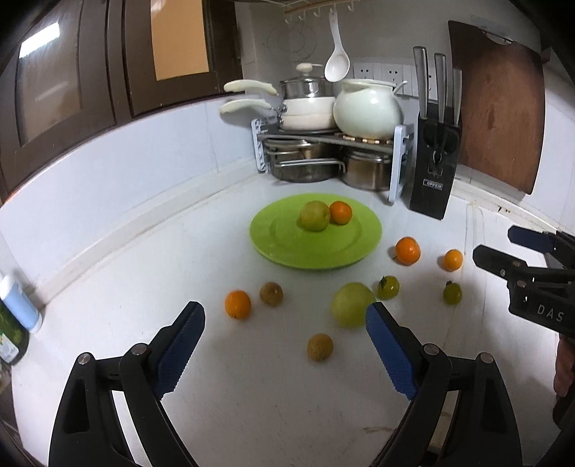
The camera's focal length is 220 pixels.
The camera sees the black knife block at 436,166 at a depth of 33.1 cm.
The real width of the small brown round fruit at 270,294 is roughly 2.8 cm.
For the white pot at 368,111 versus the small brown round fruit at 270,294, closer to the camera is the small brown round fruit.
